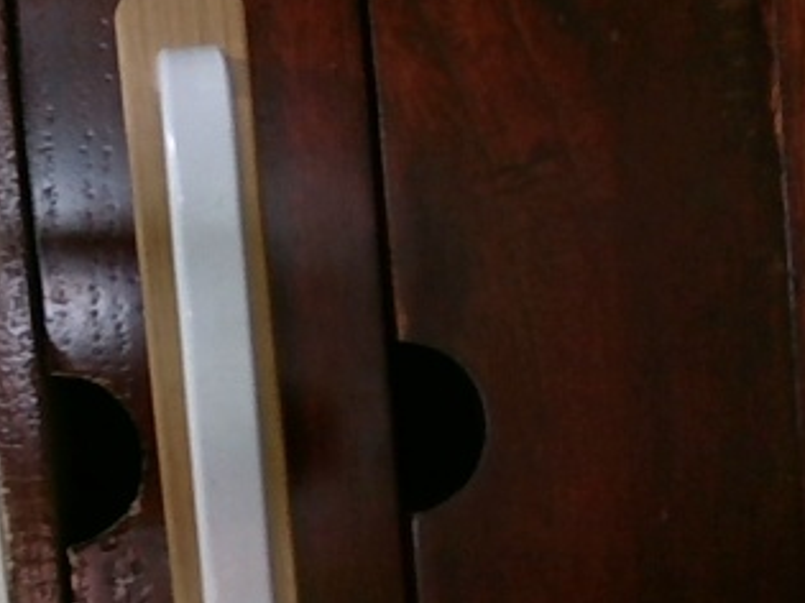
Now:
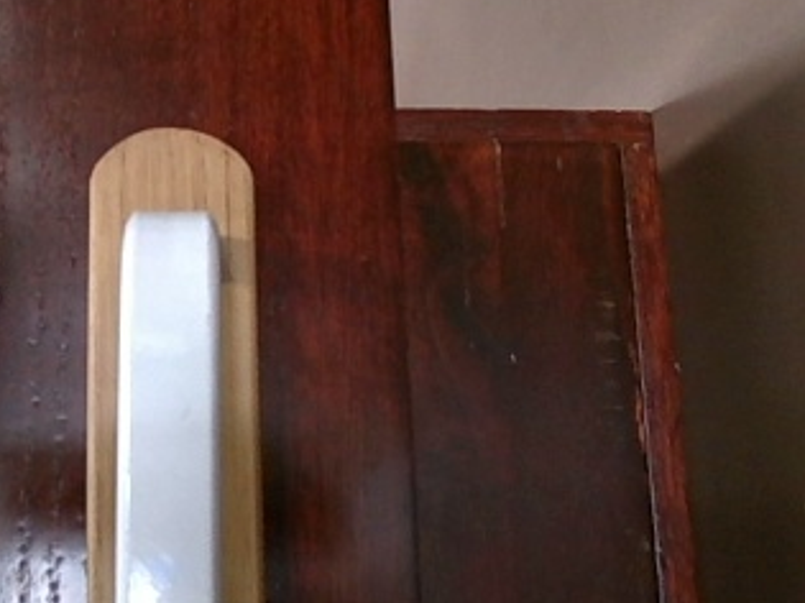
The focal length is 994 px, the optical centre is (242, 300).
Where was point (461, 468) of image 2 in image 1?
[549, 183]
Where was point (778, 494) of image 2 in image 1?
out of view
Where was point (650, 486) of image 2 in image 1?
[785, 192]
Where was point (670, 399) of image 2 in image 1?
out of view
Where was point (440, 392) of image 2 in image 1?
[521, 85]
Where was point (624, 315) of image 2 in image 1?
out of view
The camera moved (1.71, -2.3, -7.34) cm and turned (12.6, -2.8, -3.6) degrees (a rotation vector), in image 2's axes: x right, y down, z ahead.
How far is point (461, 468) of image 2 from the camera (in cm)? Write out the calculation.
Match in image 1: (549, 183)
Lens distortion: small
Without the rotation = (549, 183) rotated by (-12.6, 2.8, 3.6) degrees = (603, 424)
Disparity in x = 603 - 461 = 142 px
Pixels from centre = 603 - 242 = 361 px
Depth = (focal length · move right - pixels from centre · move ahead) / disparity = (994 · 1.71 - 361 · (-7.34)) / 142 = (1699.74 - (-2649.74)) / 142 = 4349.48 / 142 = 30.6 cm
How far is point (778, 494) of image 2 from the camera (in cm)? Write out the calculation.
Match in image 1: out of view, so can't triangulate
Depth by eye ≈ 25.2 cm
